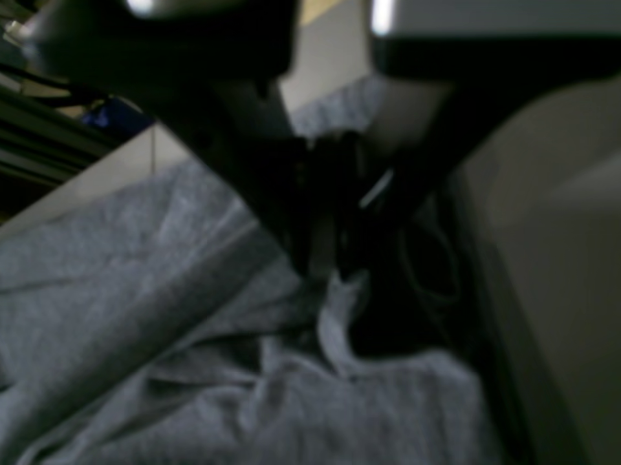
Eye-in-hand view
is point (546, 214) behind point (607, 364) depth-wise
Yes.
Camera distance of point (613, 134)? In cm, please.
It's about 11.4 cm away.
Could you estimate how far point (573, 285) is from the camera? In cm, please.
About 10.6 cm from the camera.
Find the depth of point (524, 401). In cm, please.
Roughly 10.2 cm.
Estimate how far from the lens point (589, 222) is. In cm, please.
I'd estimate 11.0 cm.
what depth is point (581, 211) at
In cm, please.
About 11.2 cm from the camera.
